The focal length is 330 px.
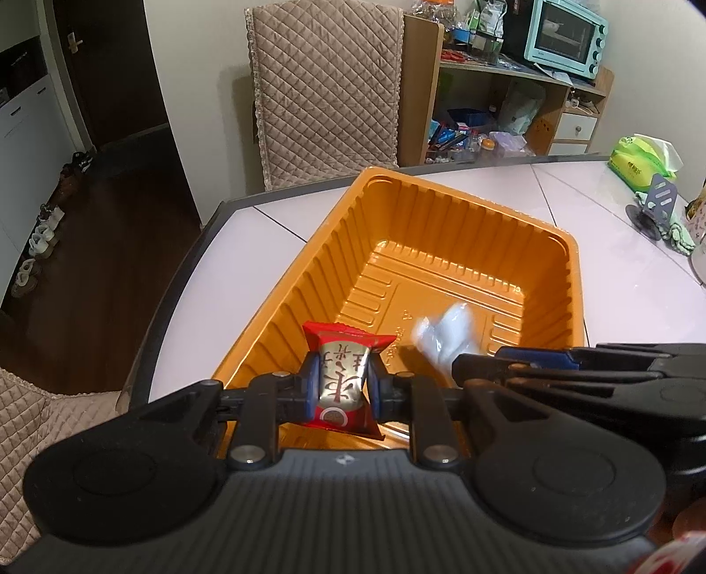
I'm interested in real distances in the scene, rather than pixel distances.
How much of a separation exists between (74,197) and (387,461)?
2527mm

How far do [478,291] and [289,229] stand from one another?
0.202 metres

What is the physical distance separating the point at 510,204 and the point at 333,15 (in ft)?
2.316

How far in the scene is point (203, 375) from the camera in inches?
9.45

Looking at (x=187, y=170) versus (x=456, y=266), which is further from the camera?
(x=187, y=170)

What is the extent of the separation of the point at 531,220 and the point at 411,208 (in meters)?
0.114

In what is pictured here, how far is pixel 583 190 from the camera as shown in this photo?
427mm

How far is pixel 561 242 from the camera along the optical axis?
25.1cm

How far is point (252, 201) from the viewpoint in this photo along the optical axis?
0.374m

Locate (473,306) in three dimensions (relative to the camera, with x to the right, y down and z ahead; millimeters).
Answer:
(115, 24, 282)

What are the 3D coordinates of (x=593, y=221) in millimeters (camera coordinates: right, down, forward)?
(361, -84, 376)

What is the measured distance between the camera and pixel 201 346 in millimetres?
256

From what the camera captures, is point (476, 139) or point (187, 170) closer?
point (476, 139)

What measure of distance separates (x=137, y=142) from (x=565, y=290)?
272.8cm

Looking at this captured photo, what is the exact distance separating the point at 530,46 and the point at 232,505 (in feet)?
4.072

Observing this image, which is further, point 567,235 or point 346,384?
point 567,235

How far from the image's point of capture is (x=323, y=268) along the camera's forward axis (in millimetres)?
240

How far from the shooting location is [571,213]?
1.260 ft

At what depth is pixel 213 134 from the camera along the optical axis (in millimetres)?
1046

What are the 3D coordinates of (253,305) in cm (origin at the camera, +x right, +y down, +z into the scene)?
(-8.1, 2.3, 28.2)

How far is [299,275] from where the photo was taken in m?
0.218

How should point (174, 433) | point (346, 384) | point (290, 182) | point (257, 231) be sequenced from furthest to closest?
1. point (290, 182)
2. point (257, 231)
3. point (346, 384)
4. point (174, 433)

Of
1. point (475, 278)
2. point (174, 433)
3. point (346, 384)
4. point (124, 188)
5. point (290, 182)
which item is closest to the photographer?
point (174, 433)
